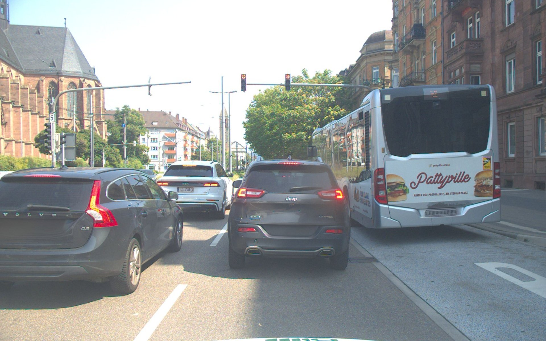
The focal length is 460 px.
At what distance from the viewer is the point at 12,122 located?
2890 inches

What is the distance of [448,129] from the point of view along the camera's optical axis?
28.8 feet

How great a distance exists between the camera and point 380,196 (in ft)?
29.2

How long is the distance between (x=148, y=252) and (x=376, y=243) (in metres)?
4.91

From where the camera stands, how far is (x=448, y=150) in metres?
8.84

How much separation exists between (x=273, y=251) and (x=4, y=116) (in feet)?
261

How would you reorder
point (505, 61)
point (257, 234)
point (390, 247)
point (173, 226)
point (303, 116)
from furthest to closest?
point (303, 116) > point (505, 61) > point (390, 247) > point (173, 226) > point (257, 234)

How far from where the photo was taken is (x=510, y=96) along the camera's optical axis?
2581cm

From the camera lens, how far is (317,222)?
6.35 metres

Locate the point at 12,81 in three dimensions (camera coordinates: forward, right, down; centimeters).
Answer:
(7786, -4485, -1387)

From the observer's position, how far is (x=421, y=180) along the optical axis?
8.81 m

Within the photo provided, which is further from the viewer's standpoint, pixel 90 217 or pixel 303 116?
pixel 303 116

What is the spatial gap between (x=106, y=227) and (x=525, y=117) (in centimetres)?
2449

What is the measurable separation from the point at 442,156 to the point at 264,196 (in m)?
4.14

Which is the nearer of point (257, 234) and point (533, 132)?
point (257, 234)

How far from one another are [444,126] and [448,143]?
0.32 meters

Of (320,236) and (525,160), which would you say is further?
(525,160)

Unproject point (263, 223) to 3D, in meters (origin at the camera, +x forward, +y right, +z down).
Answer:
(6.37, -0.19, 0.74)

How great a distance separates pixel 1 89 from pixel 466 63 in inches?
2797

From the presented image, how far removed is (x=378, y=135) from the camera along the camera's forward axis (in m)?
8.83

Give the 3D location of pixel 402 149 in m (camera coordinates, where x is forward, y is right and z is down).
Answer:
(8.72, 2.37, -0.32)

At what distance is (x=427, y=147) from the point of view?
28.6 ft

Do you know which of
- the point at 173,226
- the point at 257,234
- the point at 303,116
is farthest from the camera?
the point at 303,116
